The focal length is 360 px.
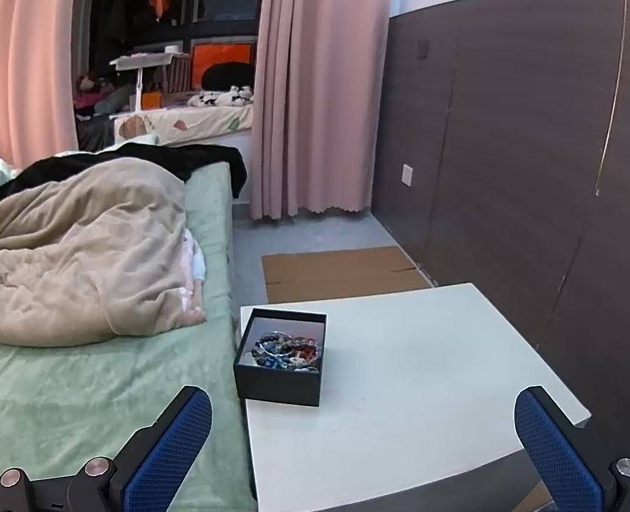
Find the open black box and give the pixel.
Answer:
(281,365)

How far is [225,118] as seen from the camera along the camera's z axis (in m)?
1.774

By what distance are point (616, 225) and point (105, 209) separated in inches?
44.95

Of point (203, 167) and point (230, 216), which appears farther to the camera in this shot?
point (203, 167)

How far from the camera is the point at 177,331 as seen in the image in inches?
21.10

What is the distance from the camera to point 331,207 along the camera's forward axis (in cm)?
222.8

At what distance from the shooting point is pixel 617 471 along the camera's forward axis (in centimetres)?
5.1

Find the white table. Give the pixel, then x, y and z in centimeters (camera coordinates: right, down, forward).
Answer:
(417, 403), at (12.5, 18.4, 41.4)

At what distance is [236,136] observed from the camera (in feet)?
5.938

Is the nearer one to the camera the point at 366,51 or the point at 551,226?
the point at 551,226

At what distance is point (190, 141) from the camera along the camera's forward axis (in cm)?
176.4

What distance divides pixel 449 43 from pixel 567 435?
148.0 centimetres

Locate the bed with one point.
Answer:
[33, 374]

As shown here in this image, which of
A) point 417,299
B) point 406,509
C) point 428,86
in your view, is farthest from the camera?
point 428,86

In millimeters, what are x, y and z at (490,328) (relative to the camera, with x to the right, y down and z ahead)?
(287, 117, 540)

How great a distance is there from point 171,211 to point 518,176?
94.0 centimetres

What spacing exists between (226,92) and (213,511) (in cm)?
189.7

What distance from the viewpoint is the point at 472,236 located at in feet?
3.872

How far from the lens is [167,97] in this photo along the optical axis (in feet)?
6.815

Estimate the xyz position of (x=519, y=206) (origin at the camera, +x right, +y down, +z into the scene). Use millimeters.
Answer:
(588, -155, 929)
